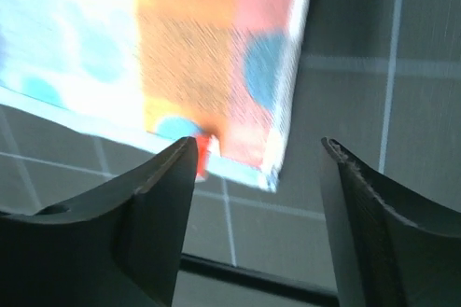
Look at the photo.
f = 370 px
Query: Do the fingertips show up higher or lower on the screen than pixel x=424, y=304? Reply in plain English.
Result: The fingertips are higher in the photo.
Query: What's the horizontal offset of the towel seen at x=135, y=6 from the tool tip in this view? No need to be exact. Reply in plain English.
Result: About 73 mm left, I think.
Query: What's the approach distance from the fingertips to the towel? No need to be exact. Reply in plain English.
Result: Estimated 101 mm.
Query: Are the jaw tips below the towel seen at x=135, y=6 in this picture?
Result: Yes.
